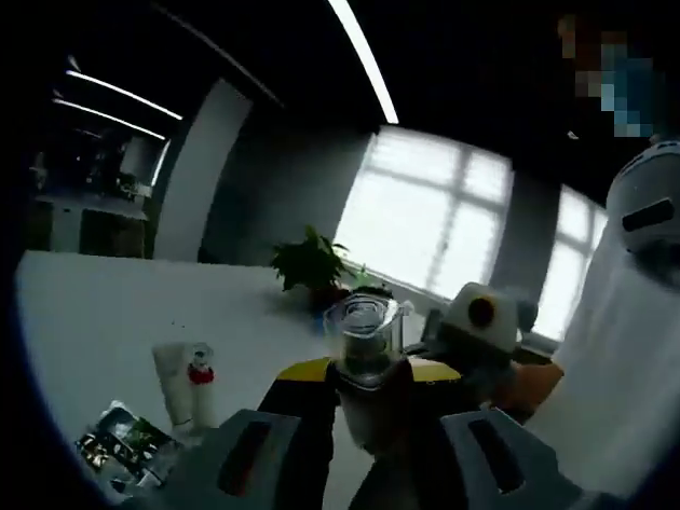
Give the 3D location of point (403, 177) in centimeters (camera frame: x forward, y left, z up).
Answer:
(232.4, -67.4, 85.2)

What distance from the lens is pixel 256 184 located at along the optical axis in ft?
9.71

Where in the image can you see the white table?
(92, 309)

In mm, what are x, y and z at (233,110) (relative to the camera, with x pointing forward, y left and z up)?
(2196, 1364, 1786)

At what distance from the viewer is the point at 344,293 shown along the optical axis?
109.9 cm

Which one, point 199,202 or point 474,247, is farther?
point 199,202

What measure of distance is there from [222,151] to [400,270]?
2.56 metres

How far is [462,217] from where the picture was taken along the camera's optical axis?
6.753ft

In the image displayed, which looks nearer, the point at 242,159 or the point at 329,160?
the point at 329,160

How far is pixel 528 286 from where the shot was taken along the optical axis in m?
1.65

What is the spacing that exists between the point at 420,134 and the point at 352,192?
1073 mm

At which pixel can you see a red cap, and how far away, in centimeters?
(205, 375), 25.6 centimeters

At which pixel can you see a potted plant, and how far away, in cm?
[313, 266], 102.9 cm

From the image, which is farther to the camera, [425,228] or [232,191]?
[232,191]

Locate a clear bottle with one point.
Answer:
(365, 326)

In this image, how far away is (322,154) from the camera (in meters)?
2.66

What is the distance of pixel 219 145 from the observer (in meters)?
2.29

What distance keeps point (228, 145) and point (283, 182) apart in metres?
0.92

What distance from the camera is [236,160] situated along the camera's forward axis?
3059 mm

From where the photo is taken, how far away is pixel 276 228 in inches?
109.90

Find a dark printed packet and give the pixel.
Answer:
(124, 444)

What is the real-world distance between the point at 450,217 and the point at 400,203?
0.54 meters
